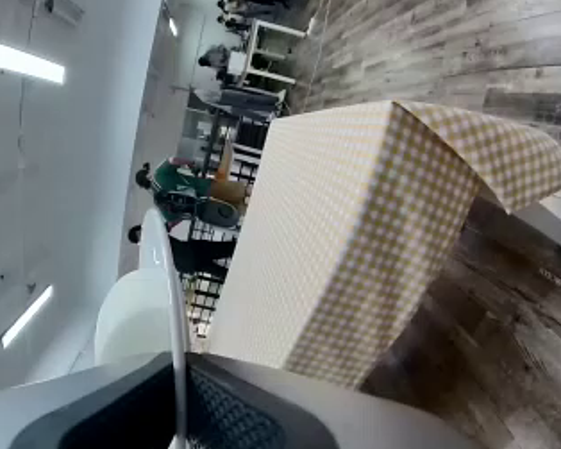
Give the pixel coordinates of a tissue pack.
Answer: not in frame
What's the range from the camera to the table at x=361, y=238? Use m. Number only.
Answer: 0.42
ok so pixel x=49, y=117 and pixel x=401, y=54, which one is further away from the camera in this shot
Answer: pixel x=49, y=117
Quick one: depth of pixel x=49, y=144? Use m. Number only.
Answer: 2.98
